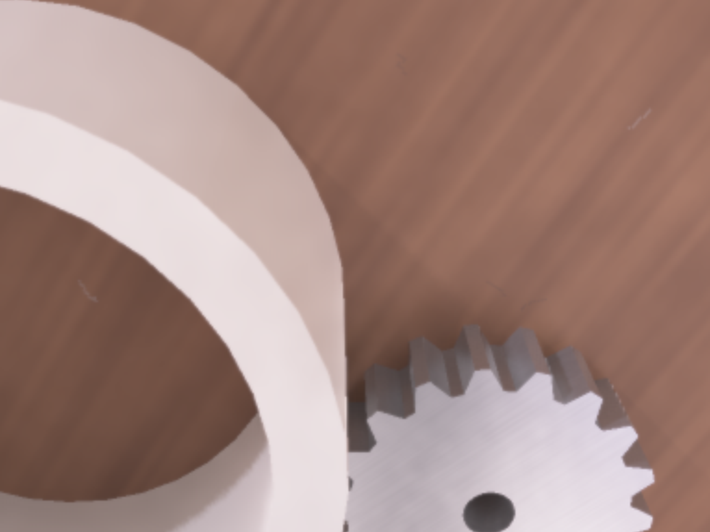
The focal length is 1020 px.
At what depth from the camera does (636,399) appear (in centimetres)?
17.0

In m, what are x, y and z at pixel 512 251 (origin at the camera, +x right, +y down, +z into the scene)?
(0.024, -0.002, 0.159)

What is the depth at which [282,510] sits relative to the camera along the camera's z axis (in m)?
0.119

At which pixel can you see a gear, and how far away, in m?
(473, 447), 0.156 m

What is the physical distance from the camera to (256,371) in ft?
0.367

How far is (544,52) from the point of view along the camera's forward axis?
0.482 feet

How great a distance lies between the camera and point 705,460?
6.90 inches

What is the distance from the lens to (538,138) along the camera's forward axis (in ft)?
0.499

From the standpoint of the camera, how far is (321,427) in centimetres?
11.5

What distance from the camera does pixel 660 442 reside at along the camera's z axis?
0.174m
